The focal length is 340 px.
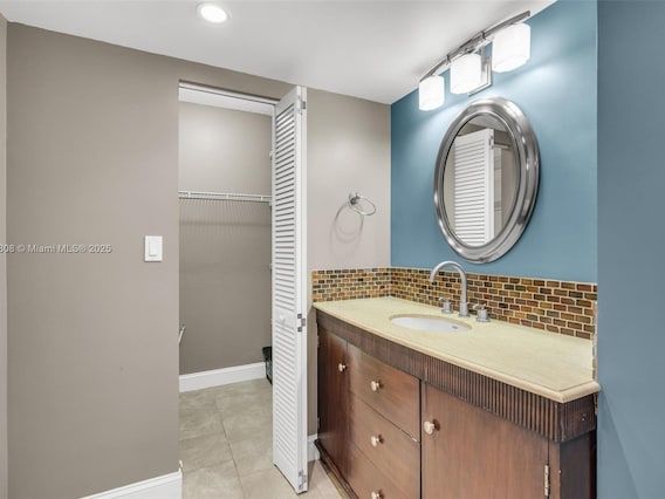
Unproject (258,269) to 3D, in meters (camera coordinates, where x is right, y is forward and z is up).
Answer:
(-0.70, 3.26, -0.19)

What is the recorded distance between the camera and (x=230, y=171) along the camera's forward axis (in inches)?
123

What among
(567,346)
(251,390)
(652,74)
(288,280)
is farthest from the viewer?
(251,390)

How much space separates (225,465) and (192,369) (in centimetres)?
119

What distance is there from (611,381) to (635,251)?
0.31m

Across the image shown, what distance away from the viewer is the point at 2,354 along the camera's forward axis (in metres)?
1.50

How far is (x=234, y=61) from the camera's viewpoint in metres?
1.85

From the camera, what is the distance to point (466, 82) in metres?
1.61

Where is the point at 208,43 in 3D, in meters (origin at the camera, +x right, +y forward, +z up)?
(-0.60, 1.68, 1.00)

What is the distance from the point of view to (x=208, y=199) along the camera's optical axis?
303 centimetres

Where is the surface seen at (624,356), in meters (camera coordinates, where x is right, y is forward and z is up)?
(0.66, 0.77, -0.24)

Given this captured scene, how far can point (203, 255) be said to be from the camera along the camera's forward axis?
304 cm

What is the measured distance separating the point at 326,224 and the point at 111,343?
4.29ft

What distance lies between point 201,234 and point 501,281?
7.94 ft

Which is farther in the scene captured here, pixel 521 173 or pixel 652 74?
pixel 521 173

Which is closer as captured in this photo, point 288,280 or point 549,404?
point 549,404

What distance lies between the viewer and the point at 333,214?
2207 mm

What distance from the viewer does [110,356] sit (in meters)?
1.69

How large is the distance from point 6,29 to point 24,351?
1.42 meters

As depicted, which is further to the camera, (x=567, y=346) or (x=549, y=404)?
(x=567, y=346)

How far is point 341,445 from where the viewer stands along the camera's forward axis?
1.81 metres

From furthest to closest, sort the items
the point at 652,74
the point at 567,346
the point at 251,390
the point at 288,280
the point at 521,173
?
the point at 251,390 > the point at 288,280 > the point at 521,173 > the point at 567,346 > the point at 652,74

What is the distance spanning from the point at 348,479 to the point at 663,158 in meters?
1.80
